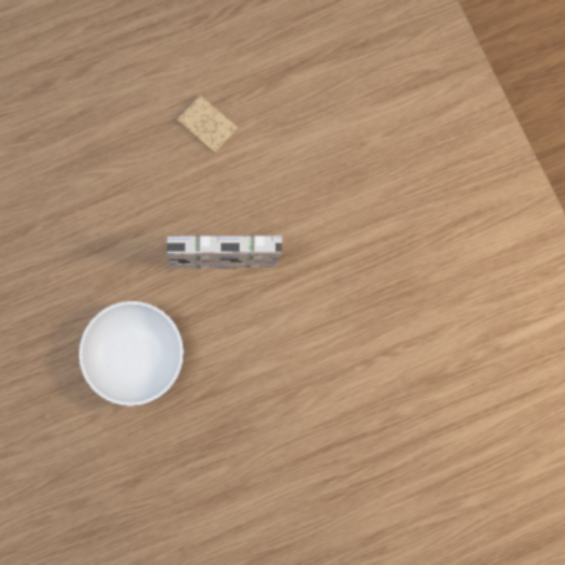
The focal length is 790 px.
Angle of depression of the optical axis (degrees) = 79
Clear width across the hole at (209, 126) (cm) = 2
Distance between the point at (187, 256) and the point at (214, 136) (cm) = 19
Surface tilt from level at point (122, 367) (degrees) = 0
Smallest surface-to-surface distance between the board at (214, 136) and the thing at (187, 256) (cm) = 13
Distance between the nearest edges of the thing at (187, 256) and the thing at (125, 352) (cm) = 6
